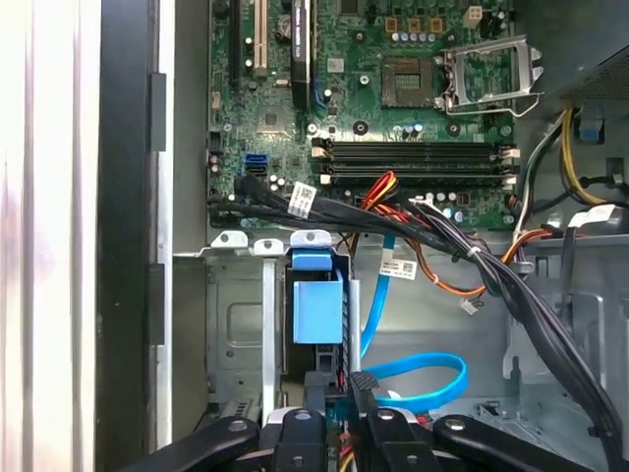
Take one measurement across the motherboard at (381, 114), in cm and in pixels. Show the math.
Real size ≈ 24.0 cm
Opposite edges: (209, 114), (511, 114)
Apparent size = 511 - 209 = 302 px
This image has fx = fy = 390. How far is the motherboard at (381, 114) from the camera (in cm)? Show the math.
Distance from the camera = focal length * real size / apparent size = 390 * 24.0 / 302 = 31.0 cm
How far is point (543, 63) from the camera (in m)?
0.284
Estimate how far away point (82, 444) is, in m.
0.315
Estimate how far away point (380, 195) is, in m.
0.243
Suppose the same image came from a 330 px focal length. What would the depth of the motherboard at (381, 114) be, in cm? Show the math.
Distance from the camera = focal length * real size / apparent size = 330 * 24.0 / 302 = 26.2 cm
